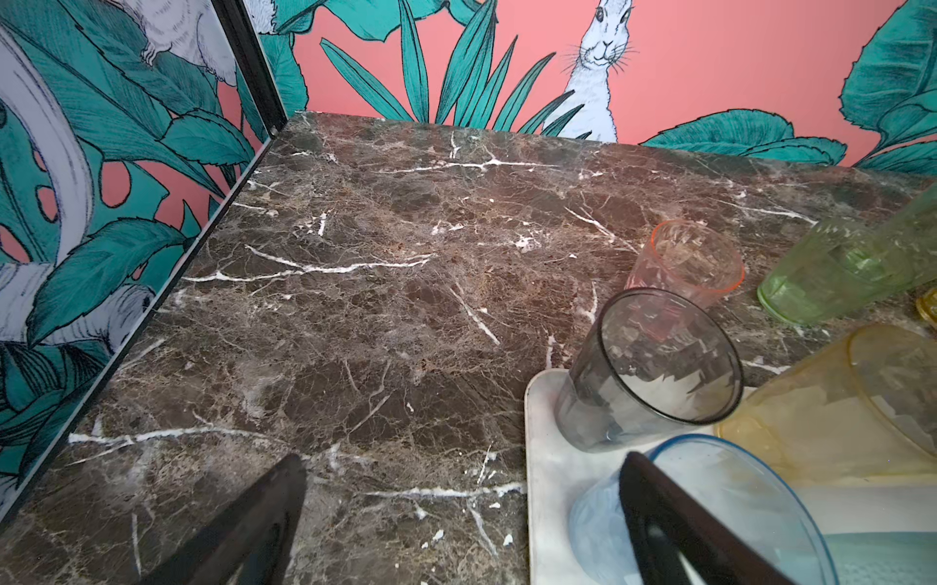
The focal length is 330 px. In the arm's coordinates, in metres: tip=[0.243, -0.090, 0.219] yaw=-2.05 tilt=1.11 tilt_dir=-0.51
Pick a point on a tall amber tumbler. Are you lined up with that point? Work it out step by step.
Tall amber tumbler: at (841, 419)
Spot straight below the gripper: (437, 520)
Offset right in the image ≈ 0.247 m
Offset up in the image ≈ 0.041 m
Image right, in the arm's axes = (cos(yaw), sin(yaw)) = (cos(-2.05), sin(-2.05)) = (-0.461, -0.887)
Image up, in the arm's axes = (-sin(yaw), cos(yaw)) = (0.887, -0.461)
Move = offset right * image right + offset up * image up = 0.247 * (-0.461, -0.887) + 0.041 * (0.887, -0.461) = (-0.078, -0.238) m
New position = tip + move = (0.243, -0.090) + (-0.078, -0.238) = (0.165, -0.328) m
Length of the move = sqrt((-0.078)^2 + (-0.238)^2) = 0.250 m
Lined up (within 0.02 m)? 0.250 >= 0.02, so no
